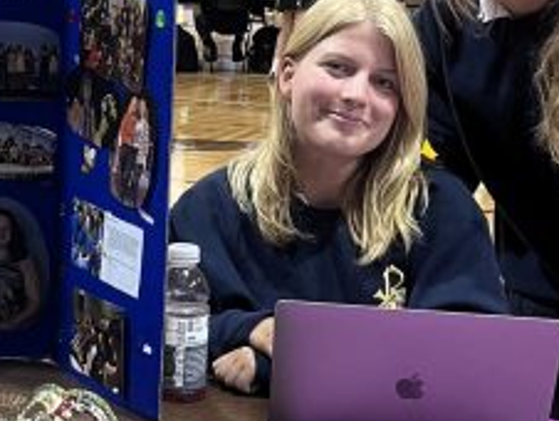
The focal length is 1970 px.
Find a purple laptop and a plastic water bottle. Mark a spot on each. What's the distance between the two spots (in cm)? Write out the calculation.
Purple laptop: pixel (414, 382), depth ≈ 203.7 cm
Plastic water bottle: pixel (186, 325), depth ≈ 219.8 cm
Difference across the image ≈ 22.9 cm
Depth difference = 219.8 - 203.7 = 16.1 cm
Total distance = √(difference across the image² + depth difference²) = √(22.9² + 16.1²) = 28.0 cm
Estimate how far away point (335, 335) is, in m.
2.032
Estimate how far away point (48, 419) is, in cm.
212.0
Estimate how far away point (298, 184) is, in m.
2.371
